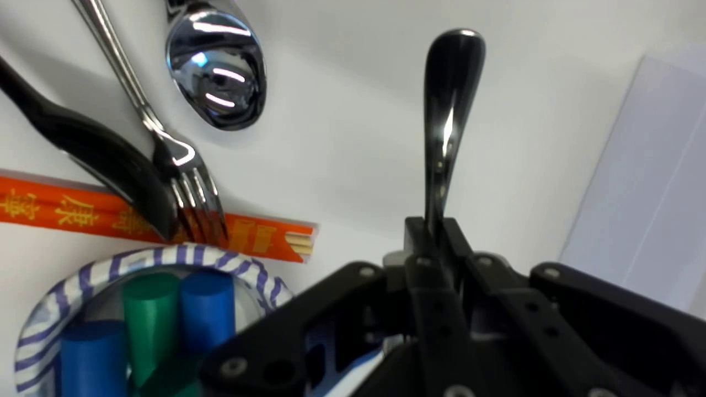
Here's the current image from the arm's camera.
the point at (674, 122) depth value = 32.6 centimetres
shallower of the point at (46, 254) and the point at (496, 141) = The point at (46, 254)
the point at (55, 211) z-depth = 22.4 centimetres
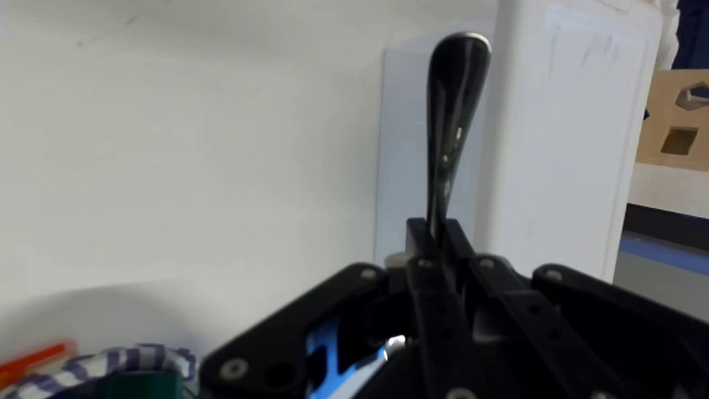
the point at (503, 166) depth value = 23.1 centimetres
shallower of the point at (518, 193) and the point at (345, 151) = The point at (518, 193)
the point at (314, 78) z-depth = 27.6 centimetres
